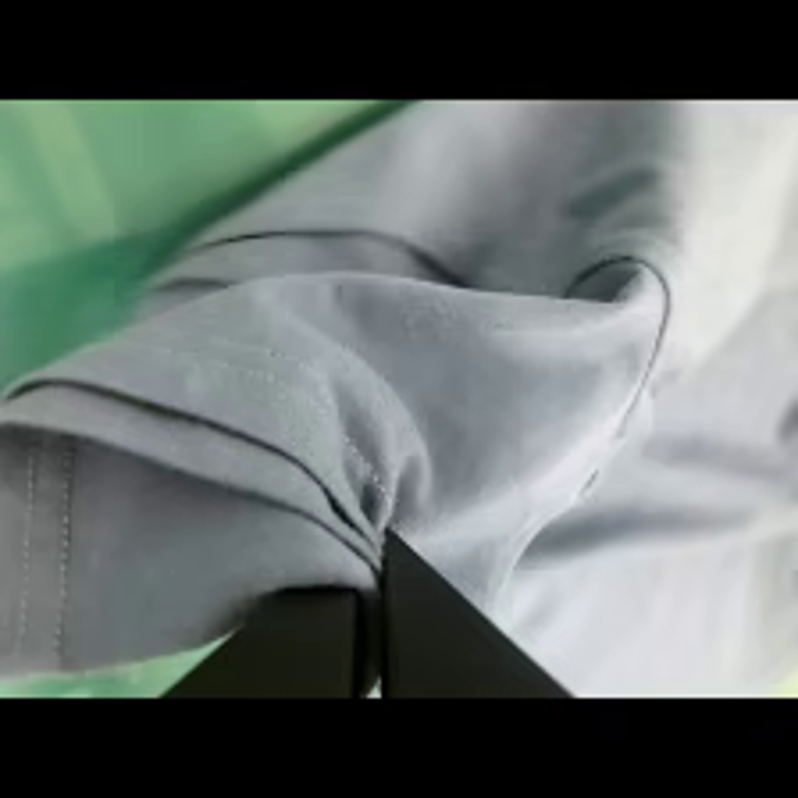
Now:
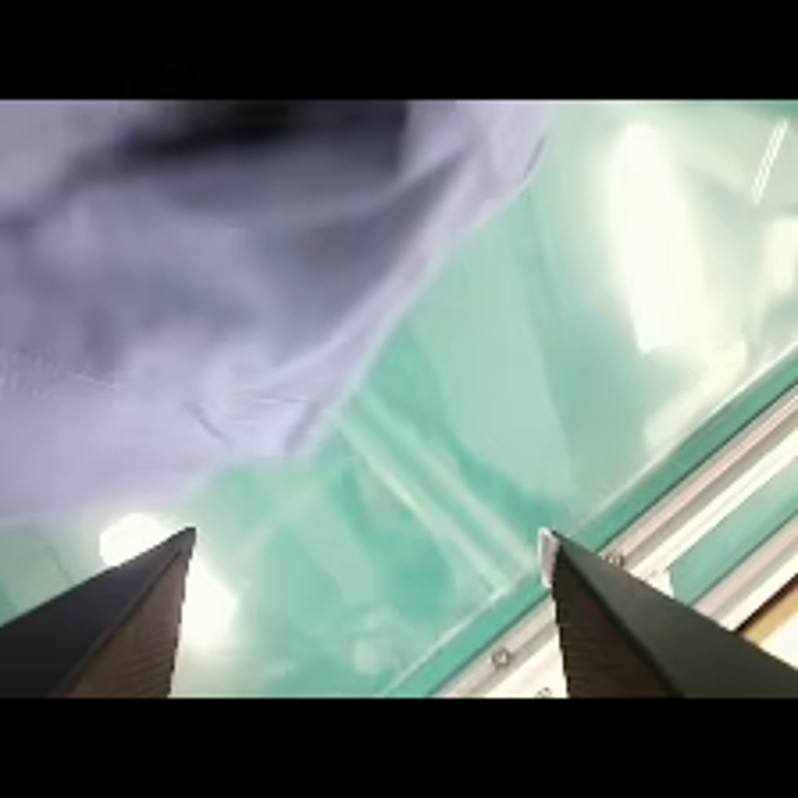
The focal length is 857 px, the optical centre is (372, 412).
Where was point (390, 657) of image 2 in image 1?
out of view
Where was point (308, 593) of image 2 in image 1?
out of view
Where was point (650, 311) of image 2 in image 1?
out of view
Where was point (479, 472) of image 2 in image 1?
out of view
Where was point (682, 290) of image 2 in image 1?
out of view
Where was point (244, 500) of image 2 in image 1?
out of view
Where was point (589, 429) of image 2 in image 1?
out of view
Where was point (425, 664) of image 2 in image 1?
out of view
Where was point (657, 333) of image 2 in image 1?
out of view
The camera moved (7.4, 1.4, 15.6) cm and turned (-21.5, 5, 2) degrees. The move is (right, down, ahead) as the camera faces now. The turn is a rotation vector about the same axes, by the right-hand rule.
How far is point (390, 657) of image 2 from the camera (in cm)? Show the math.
In image 1: out of view, so can't triangulate
Depth ≈ 37.4 cm
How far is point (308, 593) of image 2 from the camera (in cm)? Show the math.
In image 1: out of view, so can't triangulate
Depth ≈ 31.8 cm
